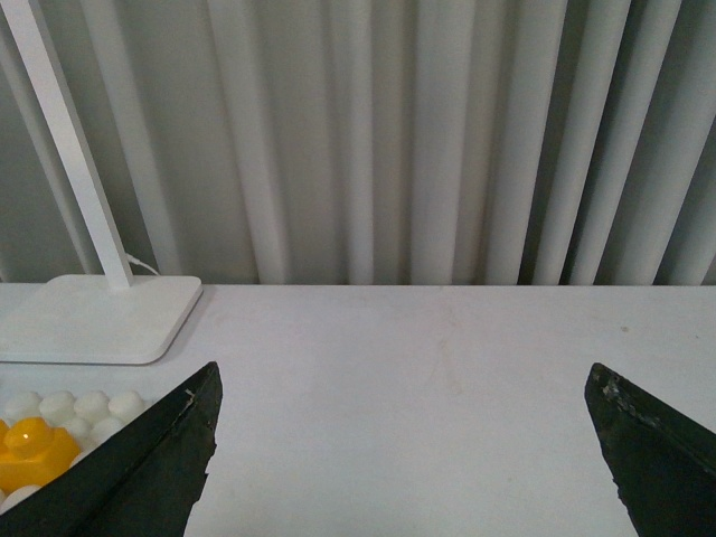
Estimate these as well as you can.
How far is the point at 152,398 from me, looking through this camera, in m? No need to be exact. around 0.42 meters
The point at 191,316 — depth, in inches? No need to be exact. around 22 inches
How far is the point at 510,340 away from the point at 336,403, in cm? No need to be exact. around 21 centimeters
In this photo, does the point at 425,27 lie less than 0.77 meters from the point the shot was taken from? yes
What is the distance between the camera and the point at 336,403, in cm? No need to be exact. around 42 centimeters
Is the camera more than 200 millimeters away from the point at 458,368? yes
